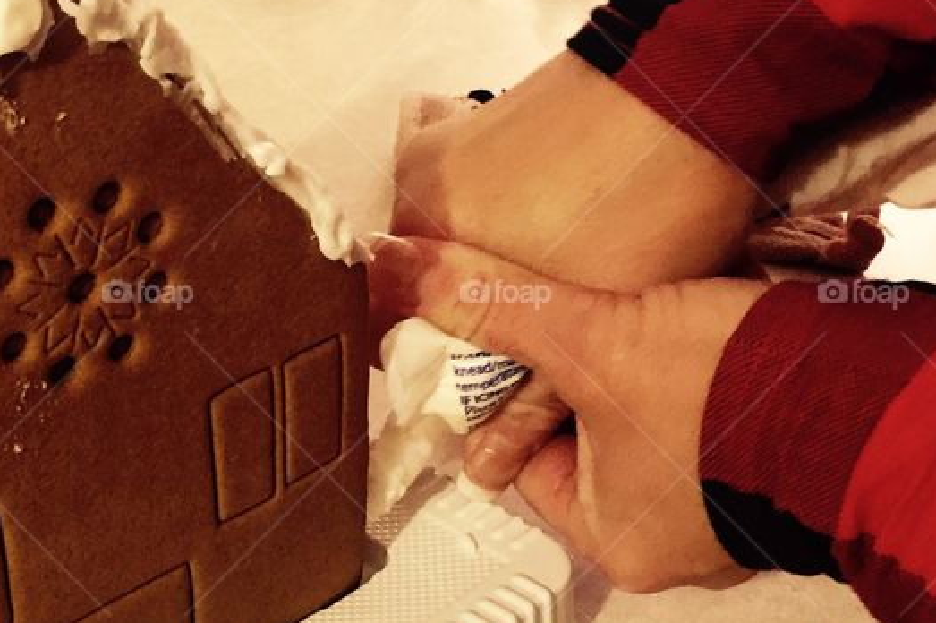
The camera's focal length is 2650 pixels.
1. What depth does the camera see the gingerbread gable wall seen at <70, 448> at? Give it in mm.
518
